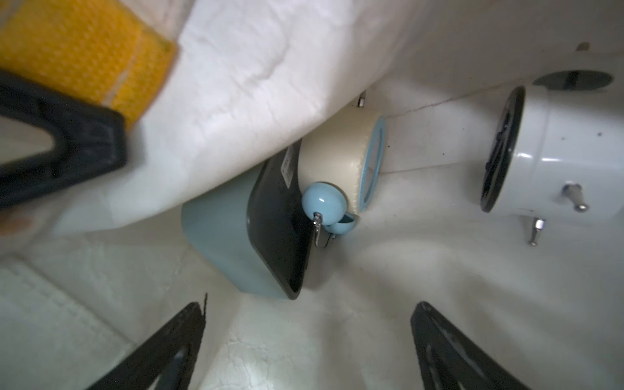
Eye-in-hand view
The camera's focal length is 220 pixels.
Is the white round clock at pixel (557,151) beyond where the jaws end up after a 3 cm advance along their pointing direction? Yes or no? Yes.
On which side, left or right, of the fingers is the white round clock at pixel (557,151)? Right.
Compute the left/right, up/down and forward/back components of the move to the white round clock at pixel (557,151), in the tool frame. 12.8 cm to the right, 5.5 cm up, 4.9 cm forward.
